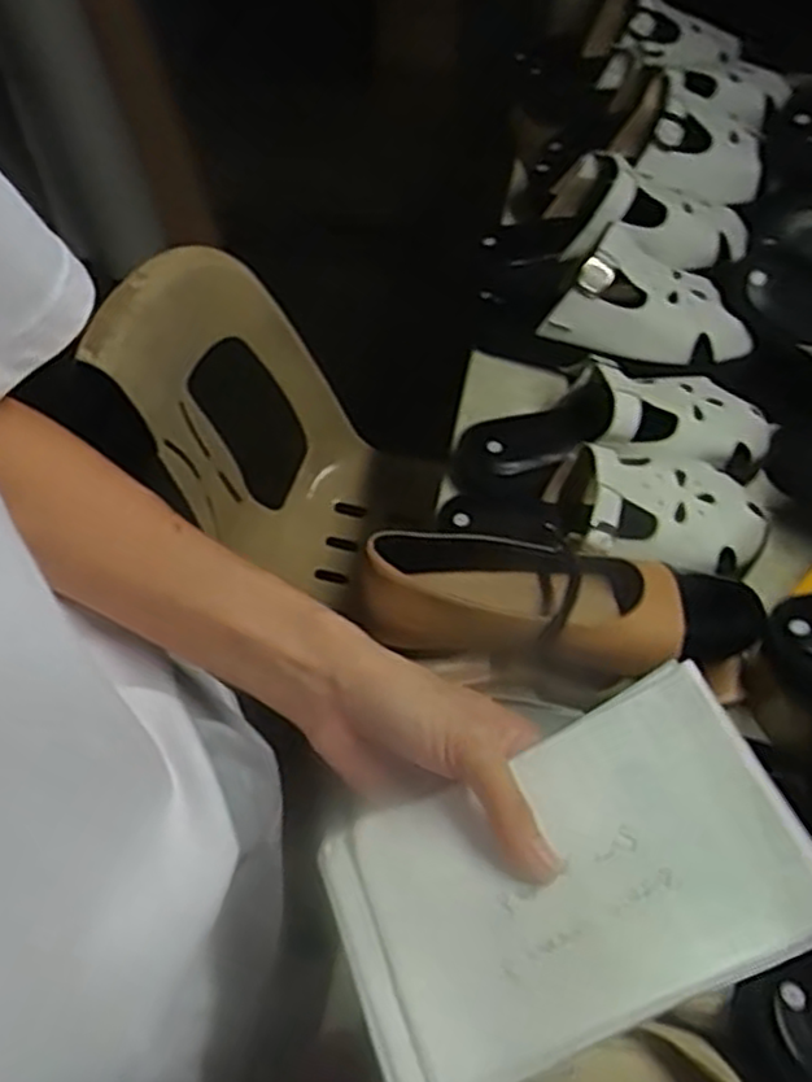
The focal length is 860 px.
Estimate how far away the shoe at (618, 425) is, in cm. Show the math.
Edges: (461, 433), (775, 427)
Physical size across the view ≈ 25.3 cm
Apparent size = √((775 − 461)² + (433 − 427)²) = 314 px
Depth = focal length × physical size ÷ apparent size = 860 × 25.3 ÷ 314 = 69.3 cm
